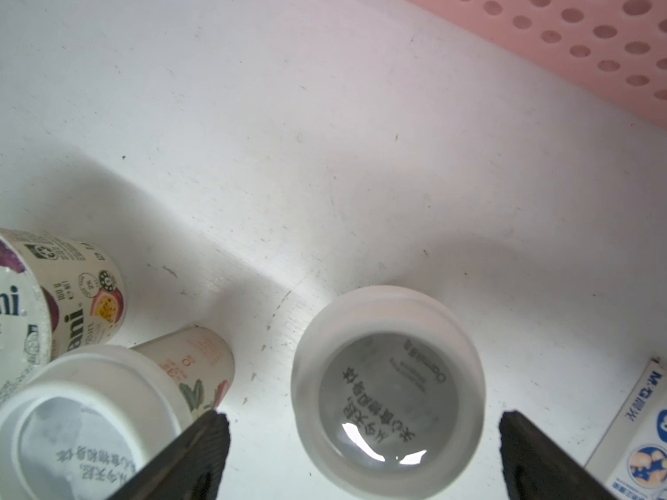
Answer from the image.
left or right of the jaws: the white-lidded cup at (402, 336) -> right
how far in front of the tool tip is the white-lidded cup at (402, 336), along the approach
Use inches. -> 0.8 inches
